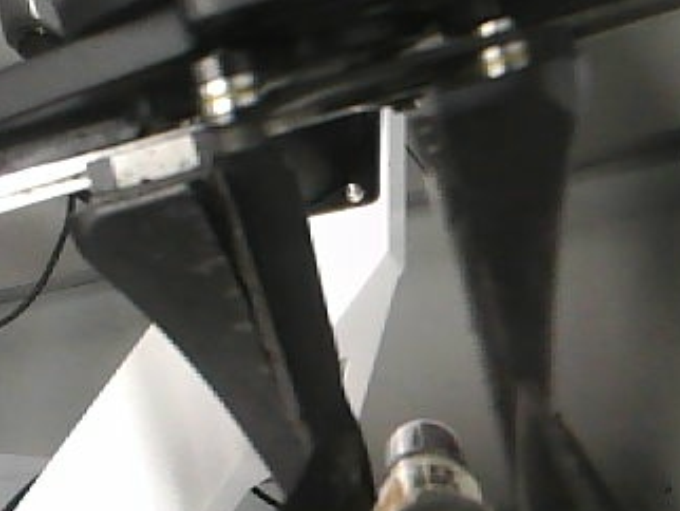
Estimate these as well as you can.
1. In this image, which is closer: the point at 146,482 or the point at 172,72?
The point at 172,72.
2. Say which is nearer to the lens: the point at 666,490 or the point at 208,260.
The point at 208,260.
3. Tell me the distance from the camera to the point at 664,309.
1.22m.
